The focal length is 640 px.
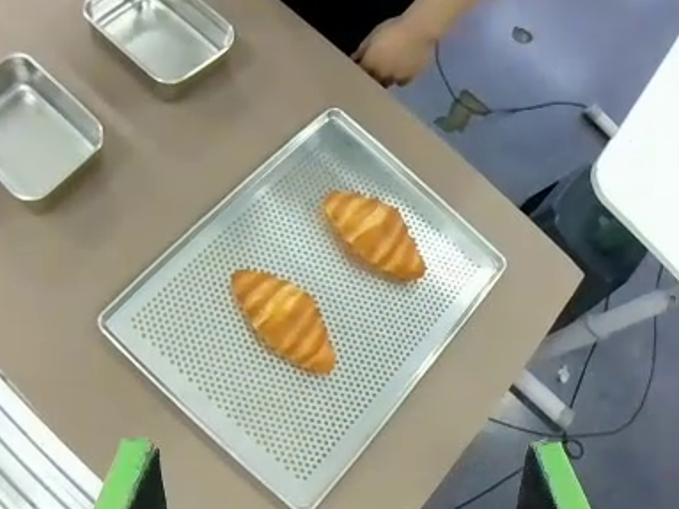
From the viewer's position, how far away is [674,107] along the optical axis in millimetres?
1015

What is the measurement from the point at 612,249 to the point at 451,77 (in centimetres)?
91.3

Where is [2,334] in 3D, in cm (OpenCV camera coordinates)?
(-37.0, 8.6, 63.3)

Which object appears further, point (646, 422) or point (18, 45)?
point (646, 422)

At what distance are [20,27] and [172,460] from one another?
59.9cm

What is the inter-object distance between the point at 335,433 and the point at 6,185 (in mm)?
453

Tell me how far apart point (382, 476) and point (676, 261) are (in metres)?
0.568

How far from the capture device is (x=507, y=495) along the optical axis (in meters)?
1.634

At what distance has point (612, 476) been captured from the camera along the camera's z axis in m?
1.707

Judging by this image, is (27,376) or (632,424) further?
(632,424)

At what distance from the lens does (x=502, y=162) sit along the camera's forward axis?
200.2 centimetres

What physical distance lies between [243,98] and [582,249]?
0.943 m

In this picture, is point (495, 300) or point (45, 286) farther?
point (495, 300)

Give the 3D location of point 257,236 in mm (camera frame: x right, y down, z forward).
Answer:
(-95, -21, 744)

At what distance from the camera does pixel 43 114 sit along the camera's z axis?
0.727 m

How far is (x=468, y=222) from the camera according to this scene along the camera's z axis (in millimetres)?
822

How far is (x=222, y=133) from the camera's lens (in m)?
0.780

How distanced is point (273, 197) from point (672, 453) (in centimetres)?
167.4

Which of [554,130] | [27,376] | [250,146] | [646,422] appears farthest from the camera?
[554,130]

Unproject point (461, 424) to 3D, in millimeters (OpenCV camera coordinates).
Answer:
(144, 200, 726)

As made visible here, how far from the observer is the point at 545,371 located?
1767 mm

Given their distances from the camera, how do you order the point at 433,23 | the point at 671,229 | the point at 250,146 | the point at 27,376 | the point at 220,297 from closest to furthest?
the point at 27,376 < the point at 220,297 < the point at 250,146 < the point at 433,23 < the point at 671,229

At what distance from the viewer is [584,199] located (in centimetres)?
146.6
